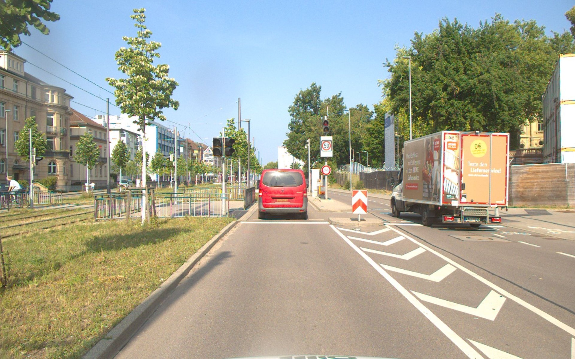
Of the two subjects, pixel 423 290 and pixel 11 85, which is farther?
pixel 11 85

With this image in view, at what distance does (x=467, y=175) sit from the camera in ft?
47.0

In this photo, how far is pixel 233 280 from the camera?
7250 millimetres

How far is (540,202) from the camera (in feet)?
80.6

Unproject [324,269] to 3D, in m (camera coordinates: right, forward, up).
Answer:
(0.55, 8.19, -1.51)

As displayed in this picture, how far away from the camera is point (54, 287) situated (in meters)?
6.38

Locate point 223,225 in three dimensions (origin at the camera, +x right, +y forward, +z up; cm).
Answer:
(-208, 1470, -143)

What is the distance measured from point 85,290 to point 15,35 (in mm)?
3186

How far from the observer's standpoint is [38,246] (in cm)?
1155

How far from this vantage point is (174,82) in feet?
47.5

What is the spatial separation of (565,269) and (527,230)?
7438mm

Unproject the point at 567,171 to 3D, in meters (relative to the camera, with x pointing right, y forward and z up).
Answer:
(13.63, 23.91, 0.23)

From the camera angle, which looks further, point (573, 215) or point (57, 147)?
point (57, 147)

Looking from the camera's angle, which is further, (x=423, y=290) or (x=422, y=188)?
(x=422, y=188)

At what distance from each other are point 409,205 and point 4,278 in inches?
607

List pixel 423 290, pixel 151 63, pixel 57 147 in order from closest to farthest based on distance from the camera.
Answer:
pixel 423 290 → pixel 151 63 → pixel 57 147

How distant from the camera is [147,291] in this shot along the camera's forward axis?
6004mm

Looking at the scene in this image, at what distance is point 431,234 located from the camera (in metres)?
13.9

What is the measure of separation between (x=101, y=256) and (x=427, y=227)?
10.4 m

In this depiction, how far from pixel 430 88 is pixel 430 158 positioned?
98.4 ft

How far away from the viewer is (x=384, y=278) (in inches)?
294

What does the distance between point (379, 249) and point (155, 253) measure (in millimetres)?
4792

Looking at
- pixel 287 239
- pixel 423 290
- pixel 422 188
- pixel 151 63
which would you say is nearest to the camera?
pixel 423 290
